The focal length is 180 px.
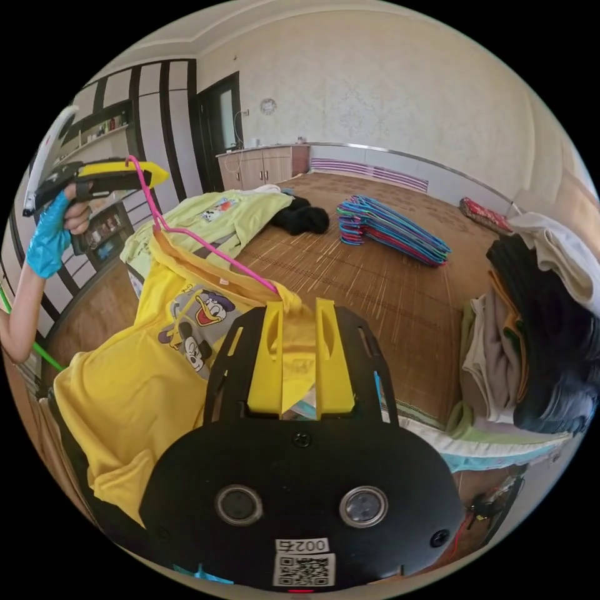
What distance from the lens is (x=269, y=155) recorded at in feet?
4.953

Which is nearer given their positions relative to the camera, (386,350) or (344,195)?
(386,350)

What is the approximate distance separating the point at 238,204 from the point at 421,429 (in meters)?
0.915

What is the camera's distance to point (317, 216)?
54.3 cm

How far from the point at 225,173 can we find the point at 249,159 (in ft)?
1.610

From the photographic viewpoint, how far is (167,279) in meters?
0.343

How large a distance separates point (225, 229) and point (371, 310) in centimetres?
49.1

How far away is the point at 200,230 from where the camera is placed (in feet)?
1.730

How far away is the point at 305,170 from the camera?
5.671ft

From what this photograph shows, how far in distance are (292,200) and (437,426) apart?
2.665ft

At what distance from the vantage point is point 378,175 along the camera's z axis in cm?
149.4

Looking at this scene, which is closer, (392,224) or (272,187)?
(392,224)

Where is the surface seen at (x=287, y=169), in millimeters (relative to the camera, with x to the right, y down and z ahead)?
(-164, -1442, 1570)

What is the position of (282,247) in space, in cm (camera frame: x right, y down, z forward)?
(-6.0, -16.6, 50.4)

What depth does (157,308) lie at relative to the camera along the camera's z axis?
1.034 feet

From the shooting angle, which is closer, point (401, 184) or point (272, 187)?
point (272, 187)

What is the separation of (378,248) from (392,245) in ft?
0.181

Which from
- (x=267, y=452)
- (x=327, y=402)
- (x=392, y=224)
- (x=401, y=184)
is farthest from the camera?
(x=401, y=184)

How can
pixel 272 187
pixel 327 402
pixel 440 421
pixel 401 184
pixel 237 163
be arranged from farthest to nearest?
pixel 237 163
pixel 401 184
pixel 272 187
pixel 440 421
pixel 327 402

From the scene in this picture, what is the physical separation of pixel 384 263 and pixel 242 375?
49.4cm

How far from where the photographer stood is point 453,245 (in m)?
0.597

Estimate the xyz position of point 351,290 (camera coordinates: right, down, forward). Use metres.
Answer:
(0.109, -0.029, 0.381)

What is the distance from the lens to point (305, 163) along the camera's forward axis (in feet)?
5.528
